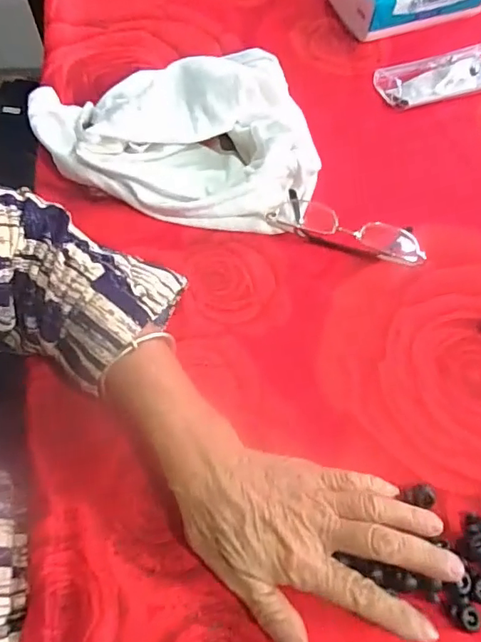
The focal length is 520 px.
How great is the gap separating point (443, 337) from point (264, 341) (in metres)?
0.14

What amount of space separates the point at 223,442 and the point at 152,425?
0.04m

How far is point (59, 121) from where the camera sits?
454 millimetres

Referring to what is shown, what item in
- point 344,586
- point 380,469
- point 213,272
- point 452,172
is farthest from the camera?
point 452,172

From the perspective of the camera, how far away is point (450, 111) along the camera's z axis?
0.49m

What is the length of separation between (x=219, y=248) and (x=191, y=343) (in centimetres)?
8.7

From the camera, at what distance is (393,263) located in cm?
42.7

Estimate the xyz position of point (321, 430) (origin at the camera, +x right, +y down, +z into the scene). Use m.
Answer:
(0.057, 0.077, 0.373)

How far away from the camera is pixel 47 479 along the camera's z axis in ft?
1.13

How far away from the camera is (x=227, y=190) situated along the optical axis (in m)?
0.41

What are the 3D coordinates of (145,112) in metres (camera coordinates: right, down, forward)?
(-0.079, -0.175, 0.433)

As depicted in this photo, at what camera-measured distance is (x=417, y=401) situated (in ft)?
1.25

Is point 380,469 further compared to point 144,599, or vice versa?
point 380,469

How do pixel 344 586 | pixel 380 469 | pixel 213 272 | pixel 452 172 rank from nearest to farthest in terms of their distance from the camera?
pixel 344 586, pixel 380 469, pixel 213 272, pixel 452 172

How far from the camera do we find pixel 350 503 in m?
0.32

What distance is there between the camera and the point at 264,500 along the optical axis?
30.7 centimetres

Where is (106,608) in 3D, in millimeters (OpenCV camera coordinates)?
(-75, 162, 309)

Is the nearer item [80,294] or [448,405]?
[80,294]

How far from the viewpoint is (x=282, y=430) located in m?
0.37

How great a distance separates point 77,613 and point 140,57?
484mm

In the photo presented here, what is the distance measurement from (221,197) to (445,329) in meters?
0.20

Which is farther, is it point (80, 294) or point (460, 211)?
point (460, 211)

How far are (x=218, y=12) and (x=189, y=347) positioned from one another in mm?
397
